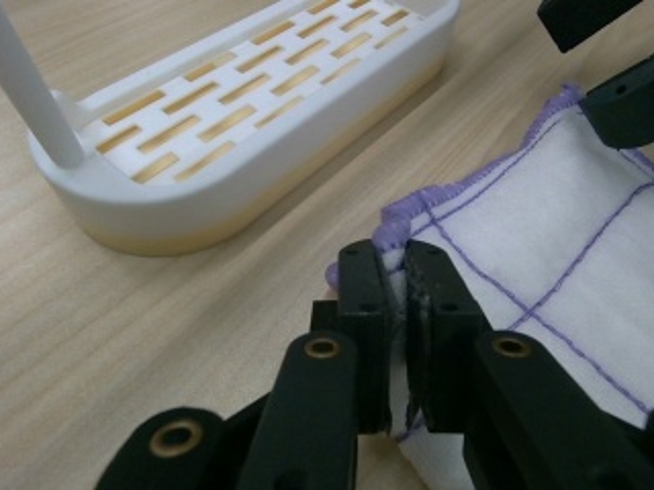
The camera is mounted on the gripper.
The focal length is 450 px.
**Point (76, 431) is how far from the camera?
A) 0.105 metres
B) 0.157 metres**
A

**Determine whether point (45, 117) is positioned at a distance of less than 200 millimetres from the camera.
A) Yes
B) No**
A

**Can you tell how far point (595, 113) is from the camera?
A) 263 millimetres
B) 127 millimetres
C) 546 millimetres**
B

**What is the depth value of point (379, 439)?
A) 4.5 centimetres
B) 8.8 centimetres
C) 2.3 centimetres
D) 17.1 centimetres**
B

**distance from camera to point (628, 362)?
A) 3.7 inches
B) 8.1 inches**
A

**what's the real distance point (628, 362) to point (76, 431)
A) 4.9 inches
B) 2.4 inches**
A

